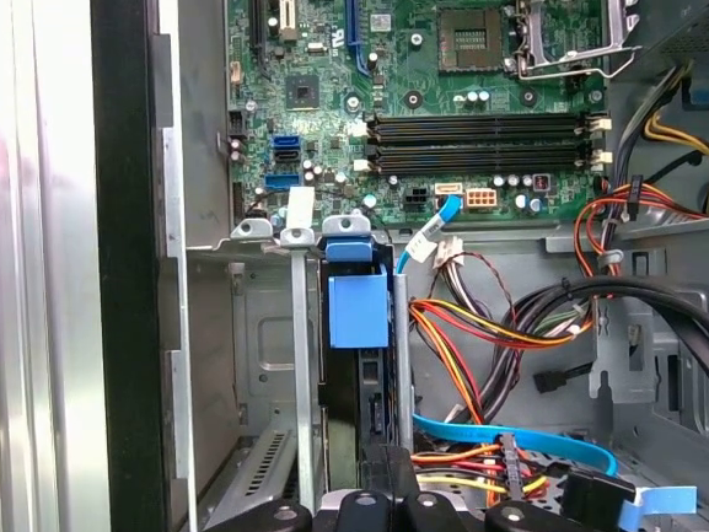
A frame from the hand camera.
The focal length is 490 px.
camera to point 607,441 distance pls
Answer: 12.6 in.
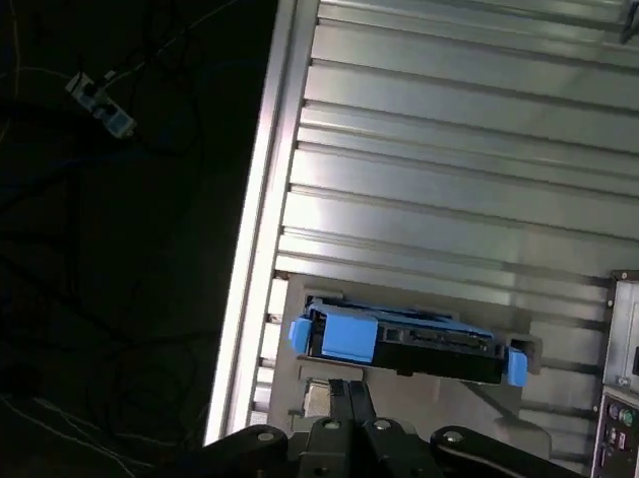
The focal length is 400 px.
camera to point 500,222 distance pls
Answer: 14.4 in.
